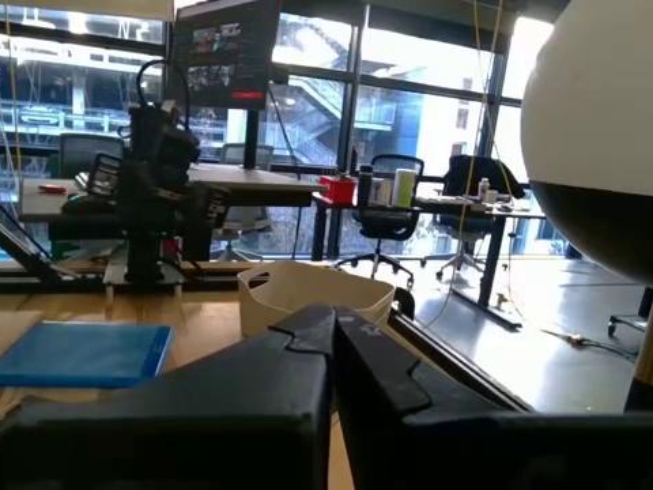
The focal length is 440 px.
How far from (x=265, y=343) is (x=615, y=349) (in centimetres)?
327.8

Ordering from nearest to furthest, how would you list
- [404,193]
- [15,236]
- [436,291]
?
[15,236]
[404,193]
[436,291]

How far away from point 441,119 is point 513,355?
2284 mm

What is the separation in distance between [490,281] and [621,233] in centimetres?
326.6

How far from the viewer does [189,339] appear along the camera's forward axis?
56.7cm

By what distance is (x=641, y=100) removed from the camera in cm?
20.9

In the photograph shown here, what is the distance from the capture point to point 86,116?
3088 millimetres

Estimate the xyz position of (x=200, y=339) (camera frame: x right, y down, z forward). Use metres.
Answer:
(-0.167, 0.125, 0.571)

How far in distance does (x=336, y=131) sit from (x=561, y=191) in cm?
359.8

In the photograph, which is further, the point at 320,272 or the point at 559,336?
the point at 559,336

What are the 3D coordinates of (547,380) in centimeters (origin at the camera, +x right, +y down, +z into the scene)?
(112.2, 69.1, 232.7)

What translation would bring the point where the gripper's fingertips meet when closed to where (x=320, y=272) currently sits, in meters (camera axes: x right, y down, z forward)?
(-0.013, 0.024, 0.578)

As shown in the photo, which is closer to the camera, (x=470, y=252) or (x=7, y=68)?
(x=7, y=68)

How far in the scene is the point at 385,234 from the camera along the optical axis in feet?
10.941

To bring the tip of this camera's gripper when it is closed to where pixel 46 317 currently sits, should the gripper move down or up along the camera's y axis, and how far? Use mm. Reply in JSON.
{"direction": "down", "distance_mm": 80}

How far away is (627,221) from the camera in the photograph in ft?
0.752

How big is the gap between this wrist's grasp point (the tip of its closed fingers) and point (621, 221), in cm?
19.2

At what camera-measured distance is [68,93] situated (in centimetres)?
300.8

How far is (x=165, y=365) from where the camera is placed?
1.626ft

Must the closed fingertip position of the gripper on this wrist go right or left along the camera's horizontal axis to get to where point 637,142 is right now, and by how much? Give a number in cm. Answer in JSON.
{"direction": "right", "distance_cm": 14.0}

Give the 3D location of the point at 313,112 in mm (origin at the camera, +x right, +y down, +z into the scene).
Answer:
(-112, -1088, 3627)

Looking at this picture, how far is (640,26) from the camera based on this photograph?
0.215 metres

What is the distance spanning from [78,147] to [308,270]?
2699 millimetres

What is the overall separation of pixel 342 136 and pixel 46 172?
2297 millimetres

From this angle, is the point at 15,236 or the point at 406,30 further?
the point at 406,30

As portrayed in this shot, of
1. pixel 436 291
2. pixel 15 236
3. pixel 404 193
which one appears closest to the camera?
pixel 15 236

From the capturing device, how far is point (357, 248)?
373.0cm
